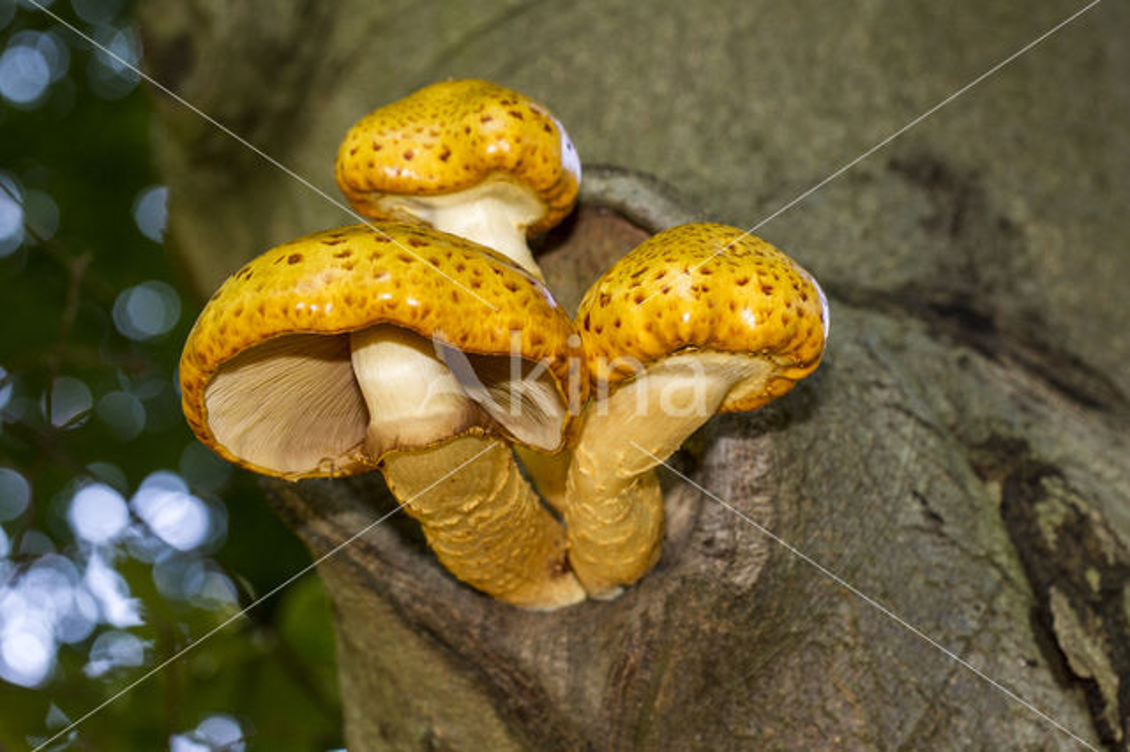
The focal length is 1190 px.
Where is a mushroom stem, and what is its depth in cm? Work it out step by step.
Position in the image: (470, 495)
Edge pixels: (357, 332), (548, 608)
Span in pixels = sqrt((548 - 357)^2 + (608 - 332)^2) = 336 px
Physical span ≈ 8.5 cm
Depth = focal length * physical span / span in pixels = 1190 * 8.5 / 336 = 30.1 cm
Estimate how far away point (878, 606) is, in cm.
31.7
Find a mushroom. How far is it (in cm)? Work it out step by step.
Position in the image: (399, 389)
Edge pixels: (226, 283), (583, 594)
Span in pixels = sqrt((583 - 226)^2 + (594 - 283)^2) = 473 px
Physical span ≈ 11.7 cm
Depth = focal length * physical span / span in pixels = 1190 * 11.7 / 473 = 29.4 cm
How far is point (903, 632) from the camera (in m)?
0.32
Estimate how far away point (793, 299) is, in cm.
27.0
